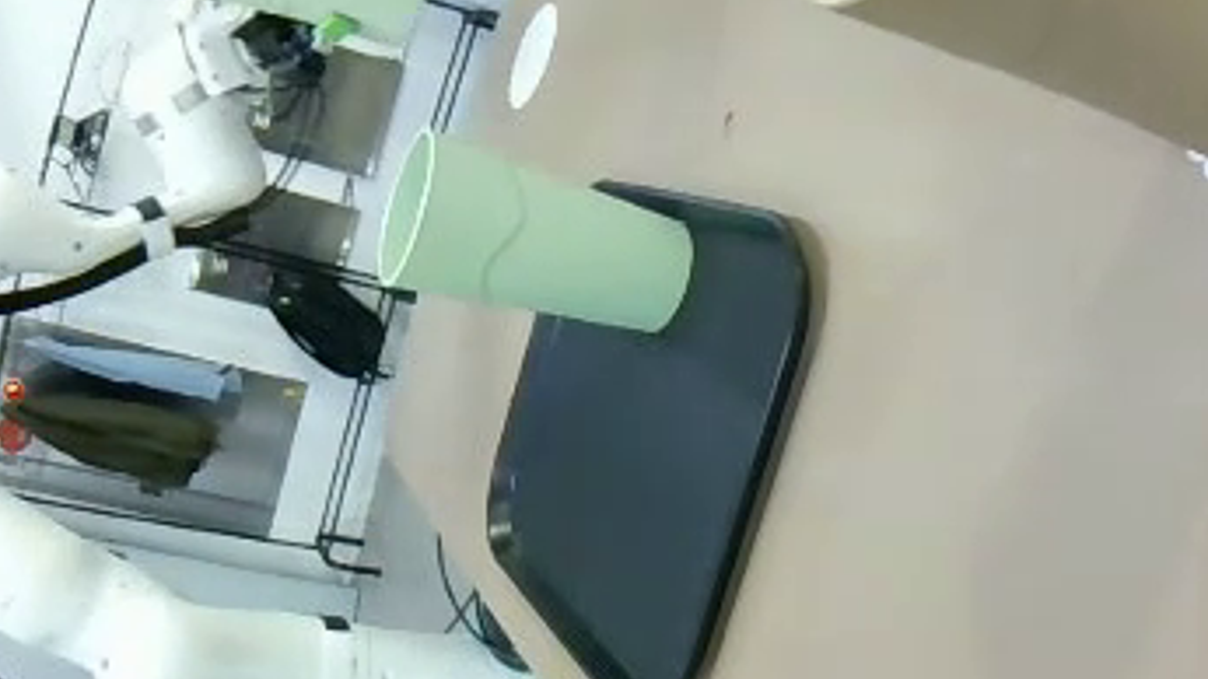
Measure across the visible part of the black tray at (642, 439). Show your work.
Actual size ≈ 26.4 cm
Opposite edges: (573, 652), (713, 200)
Size in pixels = sqrt((713 - 573)^2 + (652 - 200)^2) = 473 px
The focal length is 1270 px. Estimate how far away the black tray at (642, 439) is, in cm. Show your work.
Depth = focal length * actual size / size in pixels = 1270 * 26.4 / 473 = 70.9 cm
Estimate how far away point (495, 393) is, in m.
0.957
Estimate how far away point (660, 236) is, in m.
0.689
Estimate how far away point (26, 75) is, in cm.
372.4
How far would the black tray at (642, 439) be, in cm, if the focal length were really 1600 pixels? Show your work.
Depth = focal length * actual size / size in pixels = 1600 * 26.4 / 473 = 89.3 cm
